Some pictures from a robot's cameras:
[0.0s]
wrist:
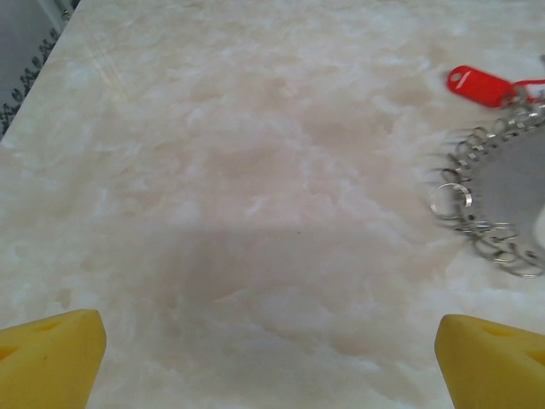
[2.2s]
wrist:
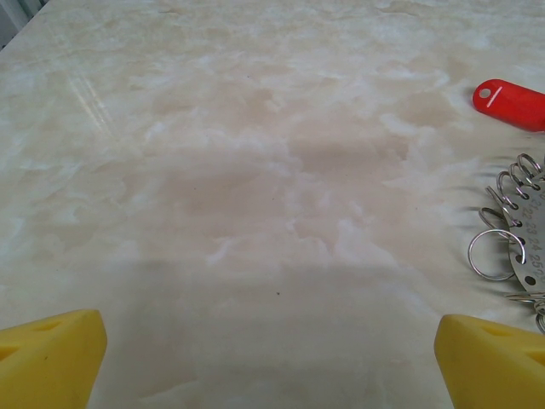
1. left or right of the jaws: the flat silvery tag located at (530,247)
right
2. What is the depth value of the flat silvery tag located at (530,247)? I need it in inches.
about 6 in
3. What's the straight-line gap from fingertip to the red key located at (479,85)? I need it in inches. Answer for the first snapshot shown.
about 10 in
